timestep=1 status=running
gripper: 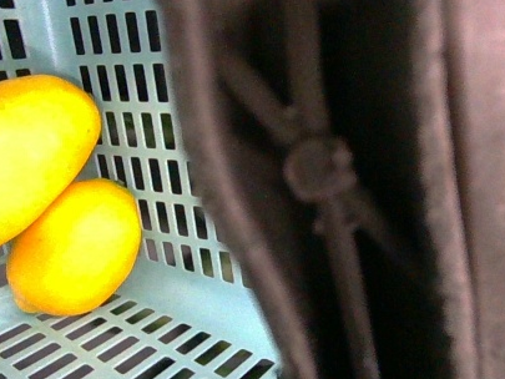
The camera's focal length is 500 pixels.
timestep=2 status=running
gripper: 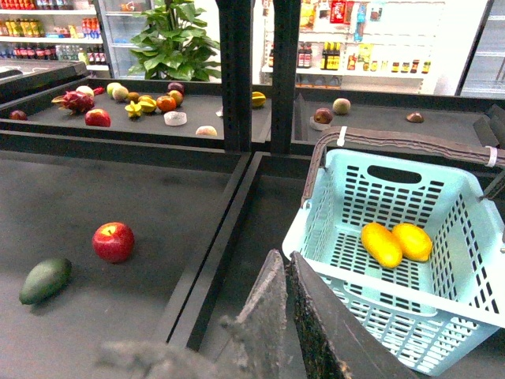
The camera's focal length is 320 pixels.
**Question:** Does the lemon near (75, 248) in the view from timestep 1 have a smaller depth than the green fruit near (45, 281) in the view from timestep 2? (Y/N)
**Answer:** Y

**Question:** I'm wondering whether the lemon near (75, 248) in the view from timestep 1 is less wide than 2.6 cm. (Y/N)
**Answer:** N

